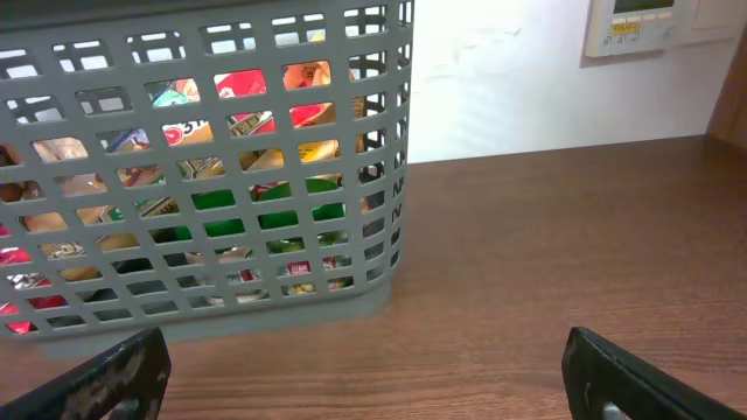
1. How far do the fingertips need to slide left or right to match up with the basket at pixel [227, 246]? Answer in cm.
left: 10.3 centimetres
2. how far do I still have to push forward to be even with the basket at pixel [227, 246]
Answer in cm.
16.1 centimetres
